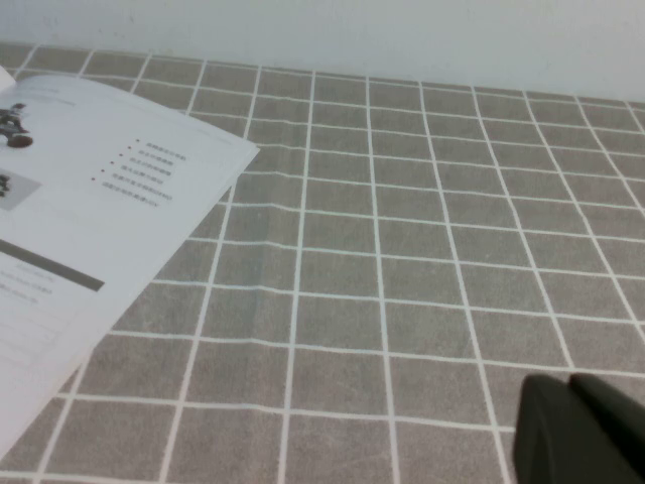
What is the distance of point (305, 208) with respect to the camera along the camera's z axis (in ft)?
1.307

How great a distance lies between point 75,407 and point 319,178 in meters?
0.227

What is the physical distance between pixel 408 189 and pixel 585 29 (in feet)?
0.802

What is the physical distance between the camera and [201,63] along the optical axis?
53.8cm

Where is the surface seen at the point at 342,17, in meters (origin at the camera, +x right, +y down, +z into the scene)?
(0.024, -0.199, 0.523)

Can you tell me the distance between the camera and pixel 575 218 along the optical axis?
1.395 ft

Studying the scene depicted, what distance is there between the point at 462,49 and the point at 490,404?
35.5 cm

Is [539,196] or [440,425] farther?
[539,196]

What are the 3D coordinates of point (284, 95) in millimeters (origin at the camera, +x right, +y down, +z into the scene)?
(-25, -131, 514)

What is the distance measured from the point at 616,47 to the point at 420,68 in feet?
0.561

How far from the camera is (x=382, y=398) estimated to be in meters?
0.291

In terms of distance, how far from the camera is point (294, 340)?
1.019ft

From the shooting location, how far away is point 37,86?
46.4 cm

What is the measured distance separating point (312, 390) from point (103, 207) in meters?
0.177

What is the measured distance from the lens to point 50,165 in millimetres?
391

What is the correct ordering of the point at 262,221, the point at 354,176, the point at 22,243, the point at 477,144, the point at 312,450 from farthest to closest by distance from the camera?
the point at 477,144 > the point at 354,176 > the point at 262,221 > the point at 22,243 > the point at 312,450

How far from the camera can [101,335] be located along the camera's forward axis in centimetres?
29.8

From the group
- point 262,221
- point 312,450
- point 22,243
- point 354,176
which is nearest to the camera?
point 312,450

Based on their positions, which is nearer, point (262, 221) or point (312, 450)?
point (312, 450)

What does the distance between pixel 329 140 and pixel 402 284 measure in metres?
0.159

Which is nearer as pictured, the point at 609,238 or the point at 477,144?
the point at 609,238

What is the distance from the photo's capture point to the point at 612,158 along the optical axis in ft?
1.618

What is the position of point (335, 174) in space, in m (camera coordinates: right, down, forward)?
(0.015, -0.054, 0.432)
